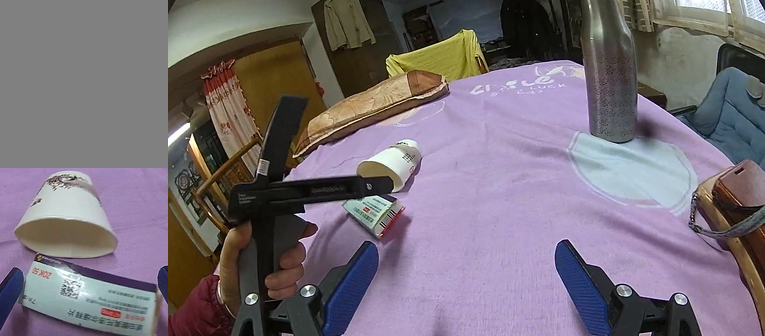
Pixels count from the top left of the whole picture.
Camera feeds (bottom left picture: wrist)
The distance separating the white paper cup at <66, 225> and the flat white medicine box at <90, 300> is roughly 6.0 centimetres.
The flat white medicine box at <90, 300> sits 11.8 centimetres from the camera.
The white paper cup at <66, 225> has a depth from the camera of 12.6 centimetres.
The vector from the point at <33, 293> to the point at <145, 193> has a length of 19.2 centimetres.
